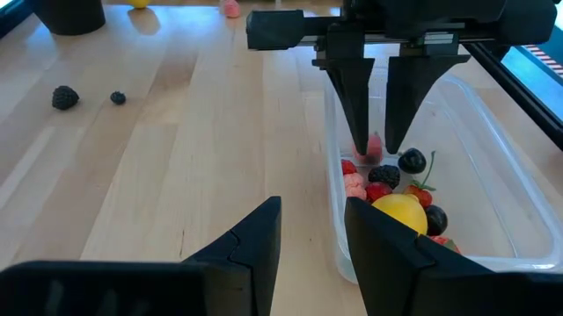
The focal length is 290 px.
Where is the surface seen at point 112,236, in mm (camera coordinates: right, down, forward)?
(-142, 63, 233)

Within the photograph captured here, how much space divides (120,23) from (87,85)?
184mm

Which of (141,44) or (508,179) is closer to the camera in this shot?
(508,179)

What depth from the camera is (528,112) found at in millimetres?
350

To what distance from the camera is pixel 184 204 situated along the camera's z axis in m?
0.26

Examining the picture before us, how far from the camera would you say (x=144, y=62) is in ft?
1.33

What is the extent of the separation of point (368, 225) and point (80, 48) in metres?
0.51

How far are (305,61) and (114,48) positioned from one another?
0.29m

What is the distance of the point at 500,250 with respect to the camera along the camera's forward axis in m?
0.24

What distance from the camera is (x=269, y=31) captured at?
7.30 inches

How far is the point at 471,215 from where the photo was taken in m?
0.26

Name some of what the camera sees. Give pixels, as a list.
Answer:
- small pink berry (374, 146)

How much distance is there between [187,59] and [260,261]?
1.350ft

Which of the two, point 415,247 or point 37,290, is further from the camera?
point 415,247

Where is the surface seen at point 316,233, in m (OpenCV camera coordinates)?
(0.028, 0.063, 0.246)

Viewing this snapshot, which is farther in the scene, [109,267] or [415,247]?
[415,247]

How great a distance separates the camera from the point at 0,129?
305 mm

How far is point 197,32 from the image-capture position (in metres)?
0.47
